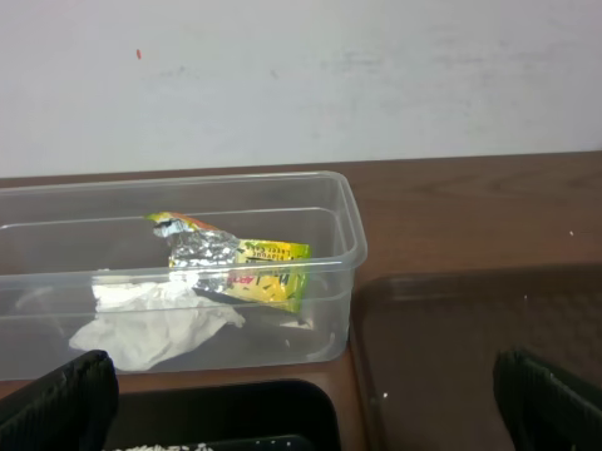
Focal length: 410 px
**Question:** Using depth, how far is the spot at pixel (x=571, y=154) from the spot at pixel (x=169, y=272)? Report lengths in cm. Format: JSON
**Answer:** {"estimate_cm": 61.7}

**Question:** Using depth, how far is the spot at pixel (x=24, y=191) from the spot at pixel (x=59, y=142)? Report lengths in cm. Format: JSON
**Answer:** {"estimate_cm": 29.4}

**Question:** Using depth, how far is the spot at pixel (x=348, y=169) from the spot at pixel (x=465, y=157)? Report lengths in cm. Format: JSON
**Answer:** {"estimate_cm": 18.3}

